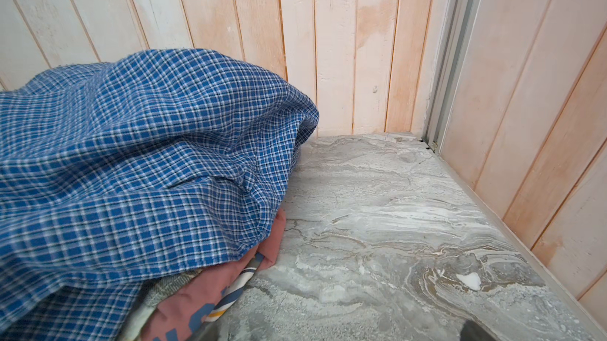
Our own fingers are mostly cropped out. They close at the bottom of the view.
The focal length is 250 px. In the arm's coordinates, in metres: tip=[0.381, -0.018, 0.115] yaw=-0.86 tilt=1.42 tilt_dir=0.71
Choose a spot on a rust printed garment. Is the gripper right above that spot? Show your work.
Rust printed garment: pixel (184, 303)
Going straight down, the gripper lands: below the image
Gap right in the image ≈ -0.106 m
Gap up in the image ≈ 0.053 m
Image right, in the arm's axes = (cos(yaw), sin(yaw)) = (cos(-0.86), sin(-0.86)) = (0.652, -0.758)
Image up, in the arm's axes = (-sin(yaw), cos(yaw)) = (0.758, 0.652)
Move = gap right · image right + gap up · image up = -0.106 · (0.652, -0.758) + 0.053 · (0.758, 0.652) = (-0.029, 0.115) m
New position = tip + move = (0.381, -0.018) + (-0.029, 0.115) = (0.352, 0.097) m
Distance to move = √((-0.029)² + 0.115²) = 0.119 m
Lined up (within 0.02 m)? 0.119 ≥ 0.02, so no
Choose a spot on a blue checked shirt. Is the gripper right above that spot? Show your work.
Blue checked shirt: pixel (134, 160)
Going straight down, the gripper lands: below the image
Gap right in the image ≈ -0.130 m
Gap up in the image ≈ 0.097 m
Image right, in the arm's axes = (cos(yaw), sin(yaw)) = (cos(-0.86), sin(-0.86)) = (0.652, -0.758)
Image up, in the arm's axes = (-sin(yaw), cos(yaw)) = (0.758, 0.652)
Move = gap right · image right + gap up · image up = -0.130 · (0.652, -0.758) + 0.097 · (0.758, 0.652) = (-0.011, 0.162) m
New position = tip + move = (0.381, -0.018) + (-0.011, 0.162) = (0.370, 0.144) m
Distance to move = √((-0.011)² + 0.162²) = 0.162 m
Lined up (within 0.02 m)? 0.162 ≥ 0.02, so no
